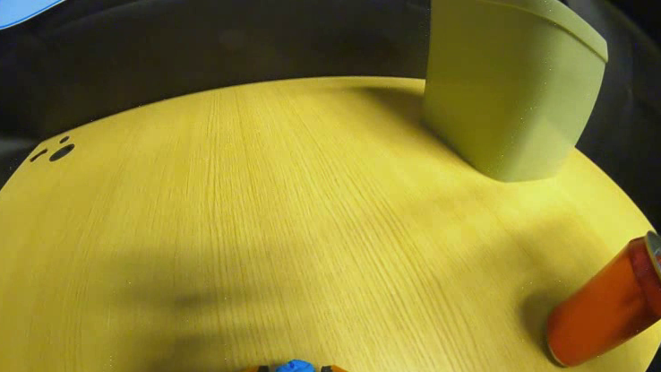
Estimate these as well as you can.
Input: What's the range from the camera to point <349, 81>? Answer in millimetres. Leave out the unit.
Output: 536
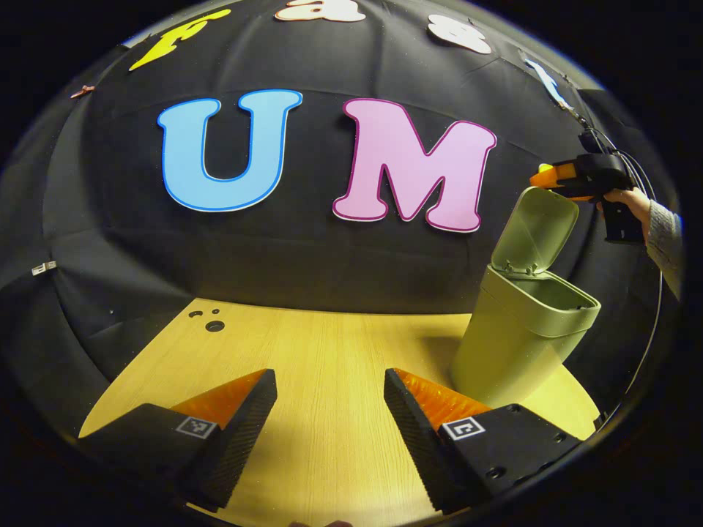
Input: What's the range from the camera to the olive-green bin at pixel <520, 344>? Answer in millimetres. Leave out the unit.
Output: 264
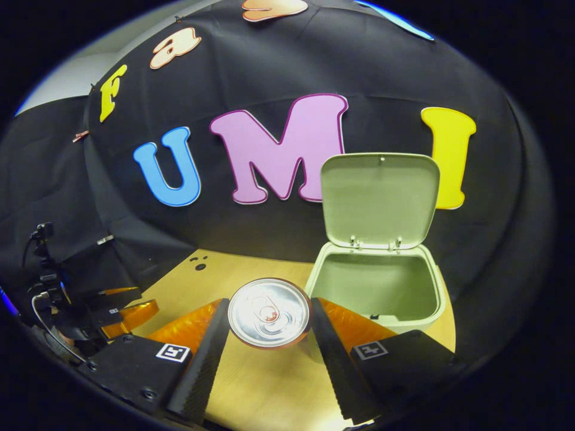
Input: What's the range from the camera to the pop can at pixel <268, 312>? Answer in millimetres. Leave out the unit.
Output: 120
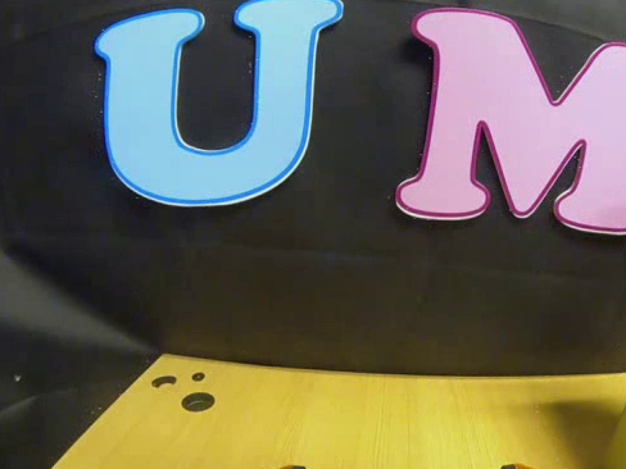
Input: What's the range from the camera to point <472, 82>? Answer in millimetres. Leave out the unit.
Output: 426
